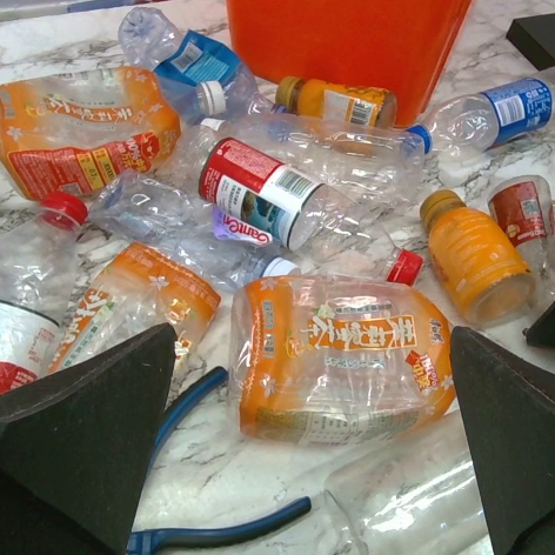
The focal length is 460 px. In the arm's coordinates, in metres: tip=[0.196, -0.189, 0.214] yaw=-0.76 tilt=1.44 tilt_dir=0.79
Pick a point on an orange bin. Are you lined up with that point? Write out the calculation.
Orange bin: pixel (361, 38)
Going straight down, the gripper lands at: (287, 462)
Error right in the image ≈ 0.049 m
Error up in the image ≈ 0.364 m
Image right, in the arm's axes = (cos(yaw), sin(yaw)) = (cos(-0.76), sin(-0.76)) = (0.725, -0.689)
Image up, in the arm's axes = (-sin(yaw), cos(yaw)) = (0.689, 0.725)
Move = error right * image right + error up * image up = 0.049 * (0.725, -0.689) + 0.364 * (0.689, 0.725) = (0.286, 0.230) m
Target = tip + move = (0.196, -0.189) + (0.286, 0.230) = (0.482, 0.041) m
Distance to move = sqrt(0.286^2 + 0.230^2) = 0.367 m
Lined up (within 0.02 m)? 0.367 >= 0.02, so no
